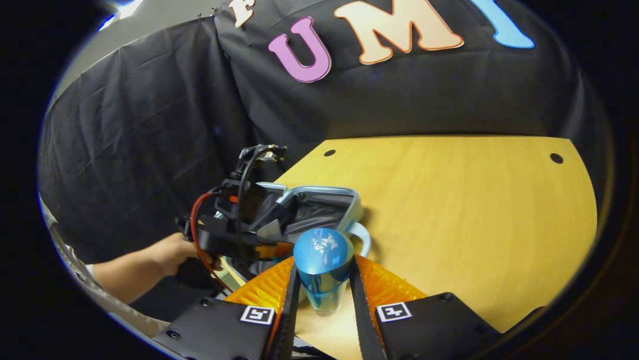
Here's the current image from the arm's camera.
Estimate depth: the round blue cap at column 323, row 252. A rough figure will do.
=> 11 cm.
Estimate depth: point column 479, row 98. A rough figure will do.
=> 42 cm.
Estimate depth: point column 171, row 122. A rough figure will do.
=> 71 cm.
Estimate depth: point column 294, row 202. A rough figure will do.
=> 58 cm.
